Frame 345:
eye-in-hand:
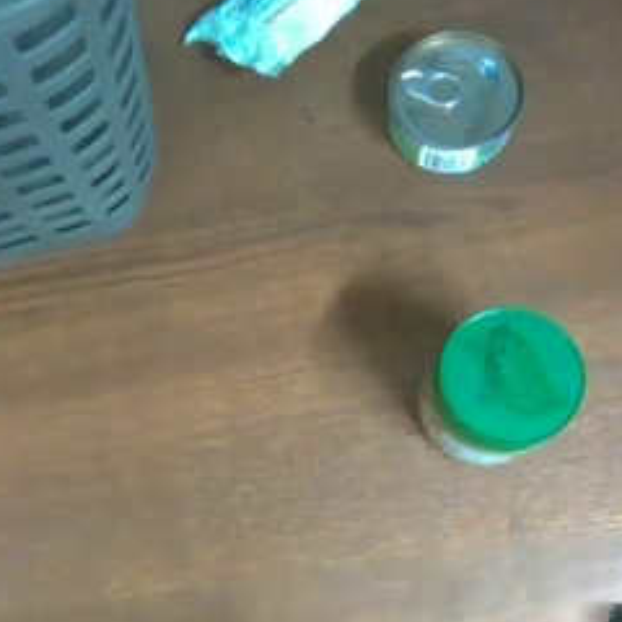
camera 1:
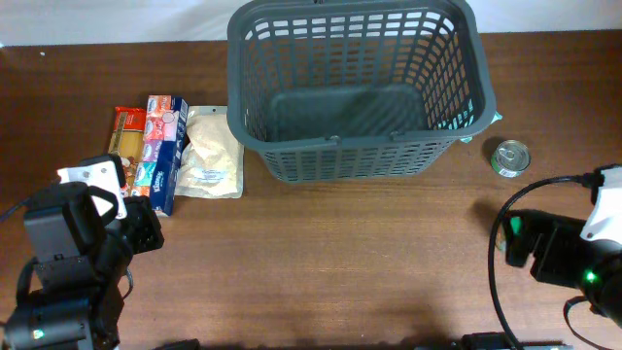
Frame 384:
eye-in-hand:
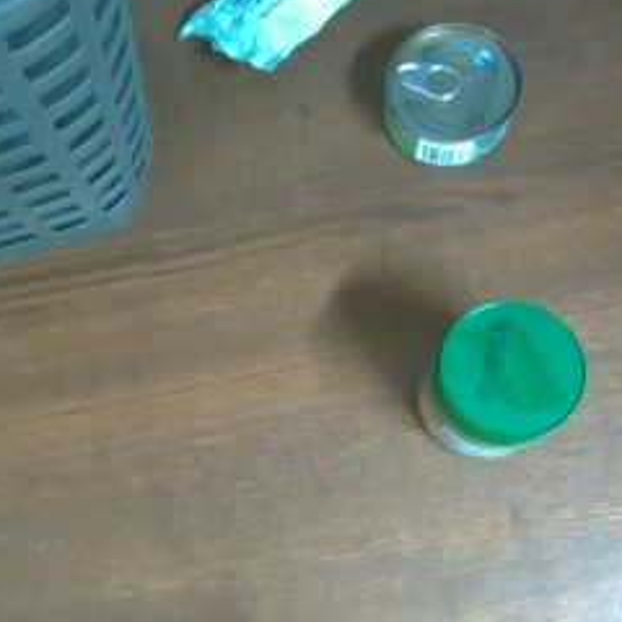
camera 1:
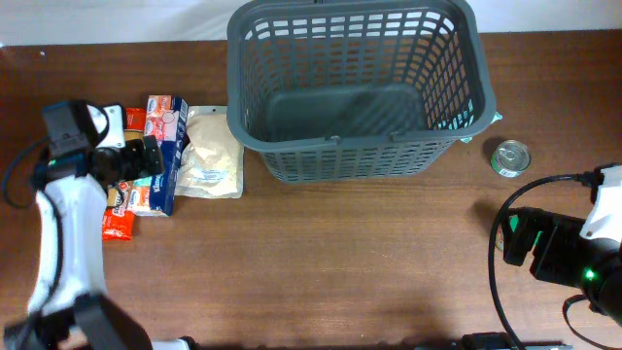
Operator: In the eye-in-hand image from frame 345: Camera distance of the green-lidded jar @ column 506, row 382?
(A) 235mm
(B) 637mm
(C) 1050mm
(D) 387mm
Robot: D
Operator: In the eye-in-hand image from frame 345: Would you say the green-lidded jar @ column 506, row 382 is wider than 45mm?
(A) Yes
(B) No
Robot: A
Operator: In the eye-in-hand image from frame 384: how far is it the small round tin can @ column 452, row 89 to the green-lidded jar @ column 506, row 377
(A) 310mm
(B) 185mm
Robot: B
